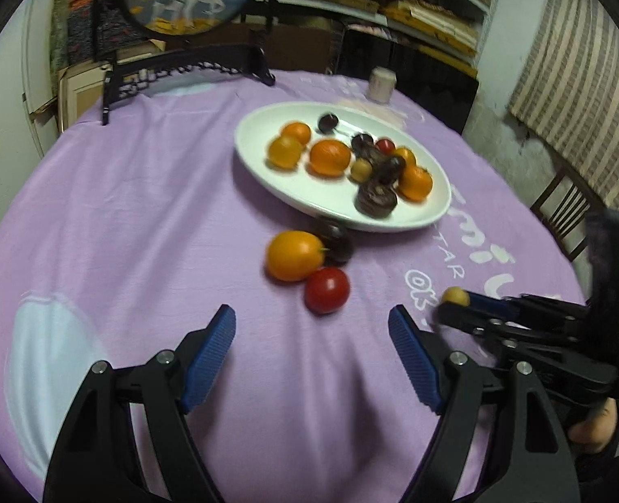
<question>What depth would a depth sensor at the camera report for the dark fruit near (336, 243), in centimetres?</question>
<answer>17.6</answer>
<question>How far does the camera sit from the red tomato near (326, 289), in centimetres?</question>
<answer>15.4</answer>
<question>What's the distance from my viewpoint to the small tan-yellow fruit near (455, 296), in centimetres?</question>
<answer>16.3</answer>
